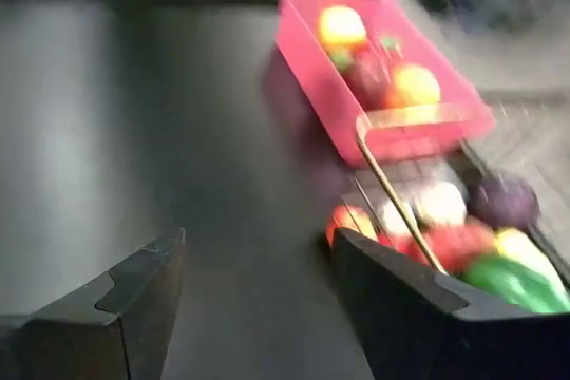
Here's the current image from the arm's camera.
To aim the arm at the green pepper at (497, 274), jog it 8 inches to the right and 4 inches down.
